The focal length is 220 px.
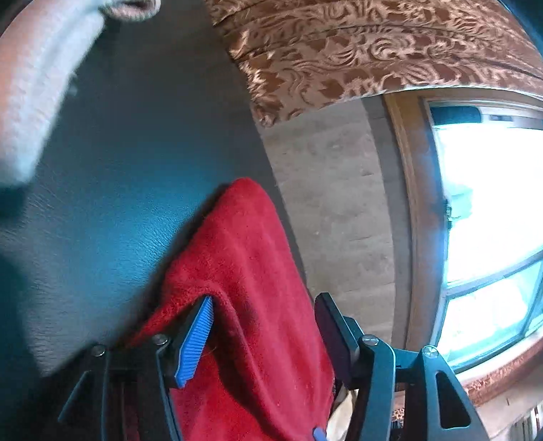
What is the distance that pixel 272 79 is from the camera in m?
0.397

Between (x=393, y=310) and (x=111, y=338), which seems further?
(x=393, y=310)

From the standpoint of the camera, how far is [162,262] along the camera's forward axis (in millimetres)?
134

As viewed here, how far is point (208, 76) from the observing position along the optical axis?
245 millimetres

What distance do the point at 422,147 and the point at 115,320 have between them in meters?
0.683

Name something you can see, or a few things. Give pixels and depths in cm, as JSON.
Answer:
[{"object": "dark counter", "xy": [125, 202], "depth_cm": 11.4}]

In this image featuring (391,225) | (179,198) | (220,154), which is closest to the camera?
(179,198)

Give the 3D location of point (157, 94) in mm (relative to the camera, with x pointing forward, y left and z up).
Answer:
(151, 99, 114)

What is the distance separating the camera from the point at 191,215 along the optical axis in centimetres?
17.5

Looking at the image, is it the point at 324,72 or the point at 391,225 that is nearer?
the point at 324,72

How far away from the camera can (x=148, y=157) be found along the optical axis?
13.8 centimetres

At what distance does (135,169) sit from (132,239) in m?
0.049

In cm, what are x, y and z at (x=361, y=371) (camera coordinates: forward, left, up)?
(6.1, -3.3, -5.4)

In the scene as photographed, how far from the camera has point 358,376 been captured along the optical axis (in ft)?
0.193

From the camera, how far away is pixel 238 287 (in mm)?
151

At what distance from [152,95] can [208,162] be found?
0.303ft

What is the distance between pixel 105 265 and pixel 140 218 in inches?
1.62

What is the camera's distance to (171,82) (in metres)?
0.170
